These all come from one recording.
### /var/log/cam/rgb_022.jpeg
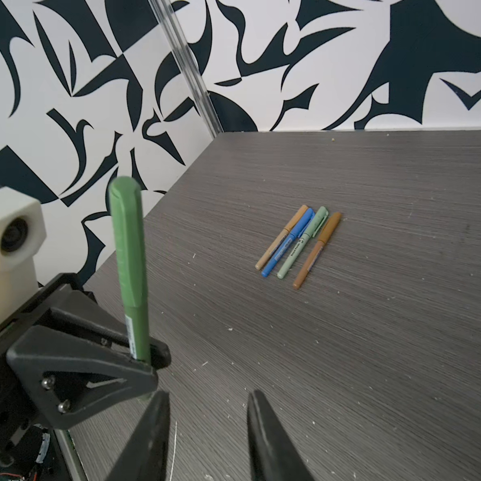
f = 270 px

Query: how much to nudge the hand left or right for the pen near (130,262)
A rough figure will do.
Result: 32 millimeters left.
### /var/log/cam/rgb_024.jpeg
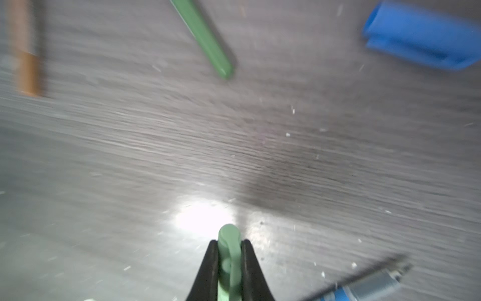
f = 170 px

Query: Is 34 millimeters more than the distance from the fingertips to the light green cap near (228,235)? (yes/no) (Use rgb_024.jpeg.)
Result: yes
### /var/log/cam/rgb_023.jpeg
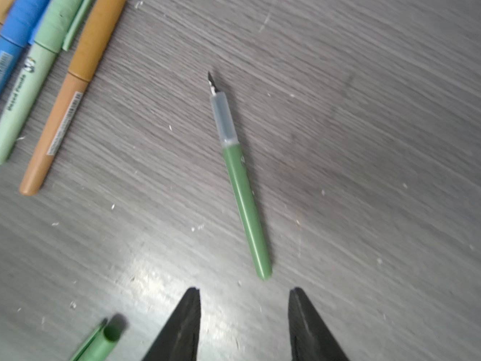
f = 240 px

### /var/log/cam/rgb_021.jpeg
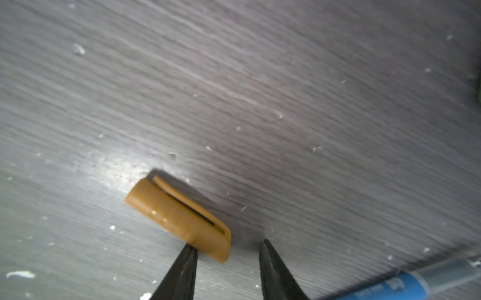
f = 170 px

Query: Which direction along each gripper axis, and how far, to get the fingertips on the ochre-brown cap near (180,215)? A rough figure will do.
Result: Should be 24 millimeters left, 22 millimeters up and 1 millimeter forward.
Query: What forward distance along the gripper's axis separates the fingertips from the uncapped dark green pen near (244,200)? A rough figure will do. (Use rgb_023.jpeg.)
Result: 60 millimeters ahead.
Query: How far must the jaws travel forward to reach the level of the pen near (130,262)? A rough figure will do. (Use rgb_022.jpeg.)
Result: 40 millimeters more.
